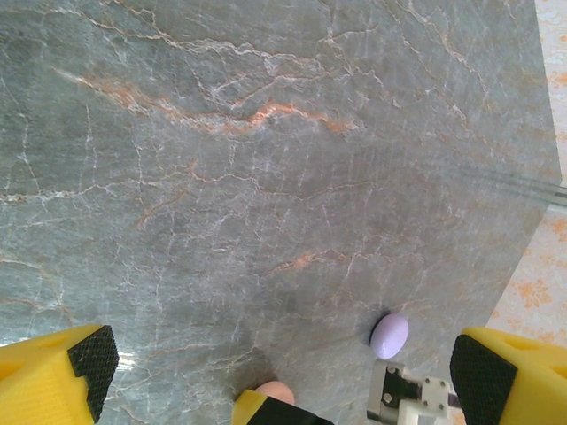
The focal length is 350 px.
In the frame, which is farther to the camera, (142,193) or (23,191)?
(142,193)

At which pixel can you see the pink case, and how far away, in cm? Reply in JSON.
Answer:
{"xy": [276, 390], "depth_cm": 27.8}

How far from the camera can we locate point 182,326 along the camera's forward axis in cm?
21.1

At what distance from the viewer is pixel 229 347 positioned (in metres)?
0.242

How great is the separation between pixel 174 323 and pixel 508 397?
0.177m

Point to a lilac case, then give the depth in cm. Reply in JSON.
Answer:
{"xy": [390, 335], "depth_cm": 35.5}

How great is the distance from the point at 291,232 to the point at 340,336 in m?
0.143

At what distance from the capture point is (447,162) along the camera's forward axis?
1.150 feet

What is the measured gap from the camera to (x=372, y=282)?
334 mm

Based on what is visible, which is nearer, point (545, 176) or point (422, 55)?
point (422, 55)

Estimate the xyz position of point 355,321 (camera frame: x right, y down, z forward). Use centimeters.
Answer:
(7.4, 10.6, 33.8)

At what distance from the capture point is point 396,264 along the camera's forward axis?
353mm

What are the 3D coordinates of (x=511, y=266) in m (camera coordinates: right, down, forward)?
(0.420, 0.095, 0.624)

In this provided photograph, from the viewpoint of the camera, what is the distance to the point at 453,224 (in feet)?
1.333

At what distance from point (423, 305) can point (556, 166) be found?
0.400 metres

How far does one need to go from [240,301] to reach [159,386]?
0.071m

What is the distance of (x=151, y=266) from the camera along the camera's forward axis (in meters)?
0.186

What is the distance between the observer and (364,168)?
10.66 inches

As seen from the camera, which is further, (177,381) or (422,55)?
(422,55)
